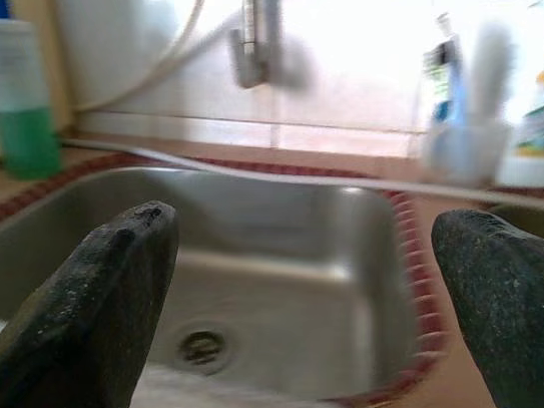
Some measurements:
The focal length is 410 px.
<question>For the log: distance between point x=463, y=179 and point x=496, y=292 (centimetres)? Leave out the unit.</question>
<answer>40.8</answer>
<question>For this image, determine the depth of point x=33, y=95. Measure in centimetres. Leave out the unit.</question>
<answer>43.6</answer>
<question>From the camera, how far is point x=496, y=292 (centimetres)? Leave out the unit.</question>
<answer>7.6</answer>
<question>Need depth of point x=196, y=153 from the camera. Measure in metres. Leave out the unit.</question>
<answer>0.561</answer>
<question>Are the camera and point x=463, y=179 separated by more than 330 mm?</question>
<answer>Yes</answer>
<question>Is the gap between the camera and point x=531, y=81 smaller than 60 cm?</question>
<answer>Yes</answer>
